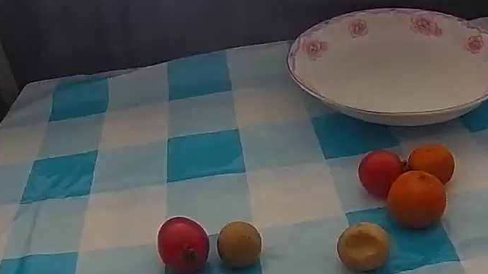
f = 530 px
- Would a person carrying the small red fruit near (183, 244) over to the yellowish fruit near (362, 246) have to move it toward the right or the left side of the photo?
- right
- Quick one: the yellowish fruit near (362, 246) wider than 0.73 inches?
- yes
